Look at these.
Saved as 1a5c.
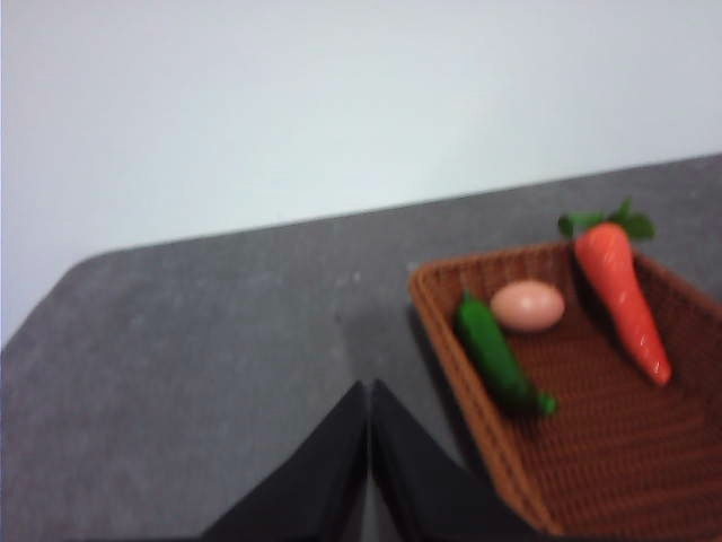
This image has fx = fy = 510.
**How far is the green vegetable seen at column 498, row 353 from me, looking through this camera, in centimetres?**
37.1 centimetres

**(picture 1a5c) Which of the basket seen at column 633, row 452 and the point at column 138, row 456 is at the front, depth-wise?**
the basket seen at column 633, row 452

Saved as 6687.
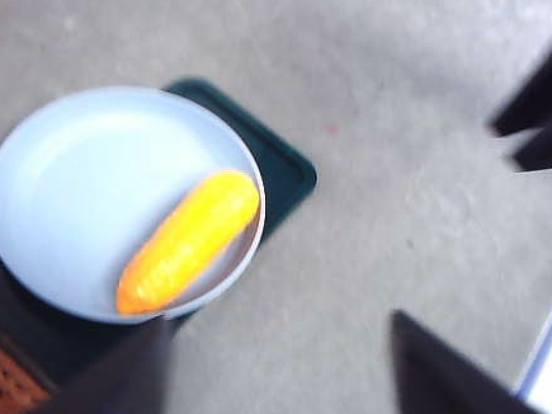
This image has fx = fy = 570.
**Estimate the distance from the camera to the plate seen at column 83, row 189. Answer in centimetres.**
45.8 centimetres

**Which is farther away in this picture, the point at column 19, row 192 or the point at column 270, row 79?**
the point at column 270, row 79

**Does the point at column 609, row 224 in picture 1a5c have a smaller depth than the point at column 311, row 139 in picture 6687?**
yes

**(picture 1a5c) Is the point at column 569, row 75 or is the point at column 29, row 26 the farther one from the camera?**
the point at column 569, row 75

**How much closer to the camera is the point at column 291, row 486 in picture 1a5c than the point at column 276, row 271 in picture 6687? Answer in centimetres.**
38.7 centimetres

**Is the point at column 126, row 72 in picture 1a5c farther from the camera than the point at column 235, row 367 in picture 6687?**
yes

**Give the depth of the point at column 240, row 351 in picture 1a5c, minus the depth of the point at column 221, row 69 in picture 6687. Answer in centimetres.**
-8.0 centimetres

